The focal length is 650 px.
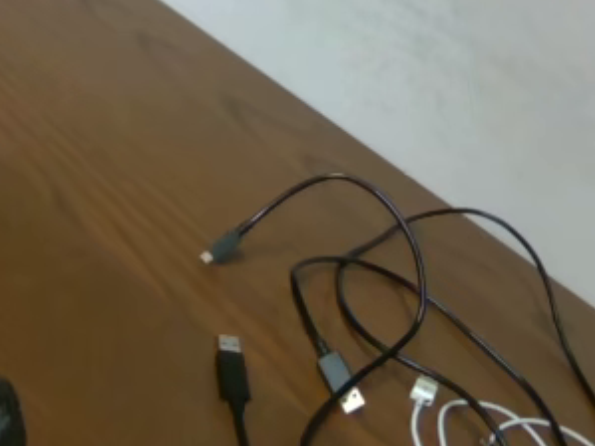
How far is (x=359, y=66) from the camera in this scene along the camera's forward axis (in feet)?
2.072

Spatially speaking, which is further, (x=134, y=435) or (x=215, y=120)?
(x=215, y=120)

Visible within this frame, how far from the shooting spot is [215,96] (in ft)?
1.914

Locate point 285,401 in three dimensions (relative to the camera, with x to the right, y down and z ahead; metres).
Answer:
(-0.006, 0.092, 0.337)

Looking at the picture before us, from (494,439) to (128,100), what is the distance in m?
0.360

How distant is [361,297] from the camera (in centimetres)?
43.6

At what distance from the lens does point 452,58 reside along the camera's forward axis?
1.921 ft

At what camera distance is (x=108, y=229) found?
15.05 inches

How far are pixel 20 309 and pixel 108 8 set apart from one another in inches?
16.40

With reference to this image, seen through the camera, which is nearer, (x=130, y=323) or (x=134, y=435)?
(x=134, y=435)

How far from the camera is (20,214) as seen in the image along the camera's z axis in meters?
0.362

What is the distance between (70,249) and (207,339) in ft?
0.292

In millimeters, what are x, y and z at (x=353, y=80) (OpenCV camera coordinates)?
(56, -142, 639)

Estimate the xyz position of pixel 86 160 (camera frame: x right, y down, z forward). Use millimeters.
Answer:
(-136, -41, 426)

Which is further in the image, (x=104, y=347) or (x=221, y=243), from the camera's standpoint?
(x=221, y=243)

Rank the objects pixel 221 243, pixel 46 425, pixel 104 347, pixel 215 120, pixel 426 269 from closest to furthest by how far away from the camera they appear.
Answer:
pixel 46 425
pixel 104 347
pixel 221 243
pixel 426 269
pixel 215 120

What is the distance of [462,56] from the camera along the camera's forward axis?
581 millimetres

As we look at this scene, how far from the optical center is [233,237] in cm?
41.3

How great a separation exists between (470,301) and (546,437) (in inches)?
4.81

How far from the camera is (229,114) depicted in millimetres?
572

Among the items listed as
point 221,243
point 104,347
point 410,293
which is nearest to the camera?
point 104,347

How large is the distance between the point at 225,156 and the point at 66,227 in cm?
16.8

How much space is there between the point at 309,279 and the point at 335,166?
177mm
